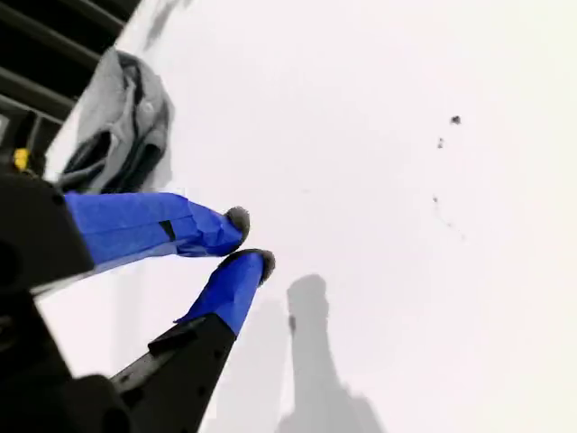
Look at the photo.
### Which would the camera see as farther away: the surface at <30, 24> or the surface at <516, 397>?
surface at <30, 24>

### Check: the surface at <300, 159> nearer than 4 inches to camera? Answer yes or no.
no

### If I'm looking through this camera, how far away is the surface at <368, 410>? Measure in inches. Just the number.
5.0

